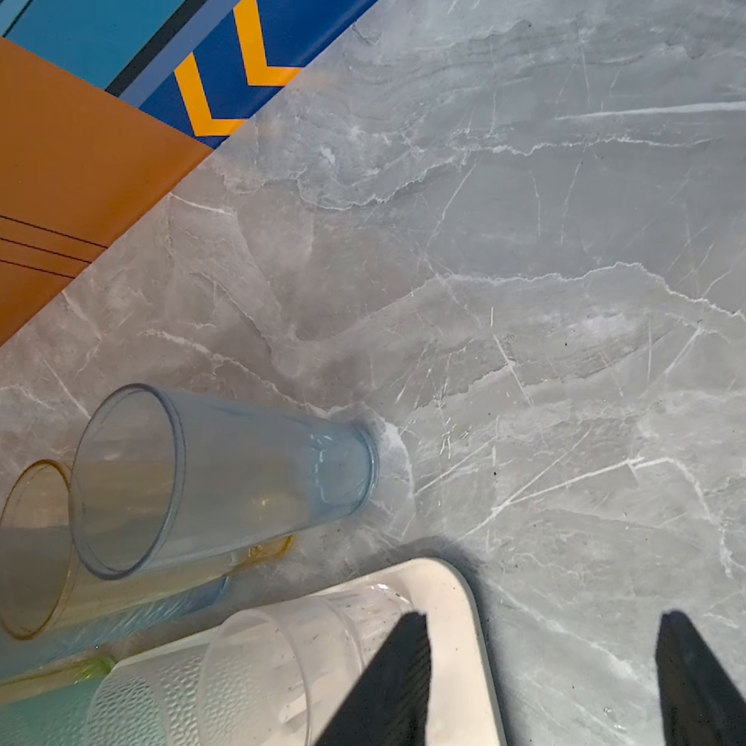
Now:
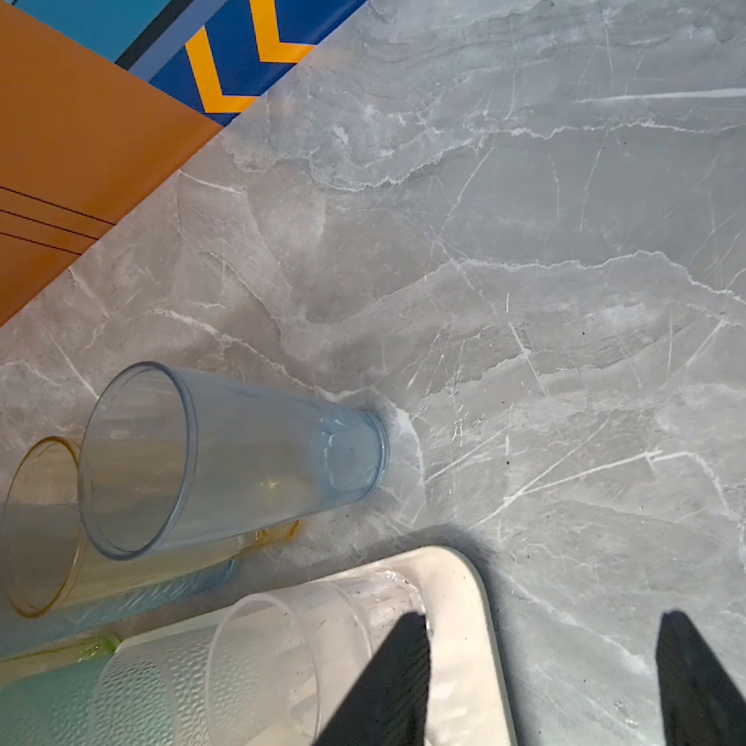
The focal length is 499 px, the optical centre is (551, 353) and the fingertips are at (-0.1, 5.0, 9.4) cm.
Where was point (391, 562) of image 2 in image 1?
[382, 575]
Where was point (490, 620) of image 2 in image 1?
[480, 630]
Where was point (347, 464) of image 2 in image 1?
[338, 479]
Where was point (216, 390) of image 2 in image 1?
[205, 410]
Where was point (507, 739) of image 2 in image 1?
out of view
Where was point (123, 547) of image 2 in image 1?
[113, 567]
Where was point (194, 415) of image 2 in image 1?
[182, 436]
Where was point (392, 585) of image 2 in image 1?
[383, 598]
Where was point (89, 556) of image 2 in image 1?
[80, 577]
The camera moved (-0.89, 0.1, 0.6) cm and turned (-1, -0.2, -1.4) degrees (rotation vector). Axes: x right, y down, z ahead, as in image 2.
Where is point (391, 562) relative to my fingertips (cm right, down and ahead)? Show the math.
Same point in image 1: (382, 575)
Lens distortion: small
Without the rotation = (382, 575) rotated by (1, 0.2, 1.4) degrees = (380, 560)
Shift in x = 380 - 391 = -11 px
Pixels from centre = 380 - 551 = -171 px
Depth = (focal length * move right - pixels from centre * move ahead) / shift = (499 * (-0.89) - (-171) * 0.6) / (-11) = (-444.11 - (-102.6)) / (-11) = -341.51 / (-11) = 31.0 cm
Right of the camera: about -9.9 cm
Down from the camera: about 12.1 cm
Offset = (right, down, depth) - fingertips = (-9.9, 12.1, 31.0) - (-0.1, 5.0, 9.4) = (-9.8, 7.1, 21.6) cm
Between the fingers? no
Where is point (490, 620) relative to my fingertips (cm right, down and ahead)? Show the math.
Same point in image 1: (480, 630)
Lens distortion: small
Without the rotation = (480, 630) rotated by (1, 0.2, 1.4) degrees = (476, 617)
Shift in x = 476 - 490 = -14 px
Pixels from centre = 476 - 551 = -75 px
Depth = (focal length * move right - pixels from centre * move ahead) / shift = (499 * (-0.89) - (-75) * 0.6) / (-14) = (-444.11 - (-45)) / (-14) = -399.11 / (-14) = 28.5 cm
Right of the camera: about -3.5 cm
Down from the camera: about 14.3 cm
Offset = (right, down, depth) - fingertips = (-3.5, 14.3, 28.5) - (-0.1, 5.0, 9.4) = (-3.4, 9.3, 19.1) cm
Between the fingers? no
